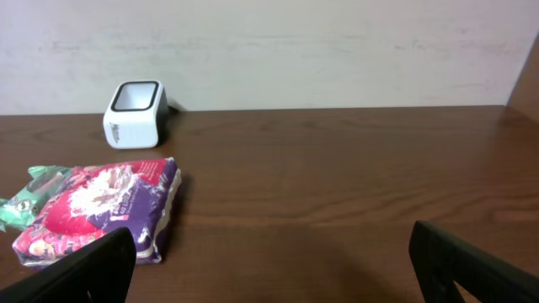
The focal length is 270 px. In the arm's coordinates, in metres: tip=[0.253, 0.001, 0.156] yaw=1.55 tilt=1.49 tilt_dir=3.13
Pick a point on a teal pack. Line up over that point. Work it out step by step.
Teal pack: at (21, 207)
Spot straight below the gripper: below the image
Error right in the image ≈ -0.265 m
Error up in the image ≈ 0.152 m
Image right, in the arm's axes = (cos(yaw), sin(yaw)) = (cos(1.55), sin(1.55)) = (0.021, 1.000)
Image up, in the arm's axes = (-sin(yaw), cos(yaw)) = (-1.000, 0.021)
Move = error right · image right + error up · image up = -0.265 · (0.021, 1.000) + 0.152 · (-1.000, 0.021) = (-0.158, -0.262) m
Goal = tip + move = (0.253, 0.001) + (-0.158, -0.262) = (0.095, -0.261) m
Length of the move = √((-0.158)² + (-0.262)²) = 0.306 m
Lined up already (within 0.02 m)? 0.306 ≥ 0.02, so no
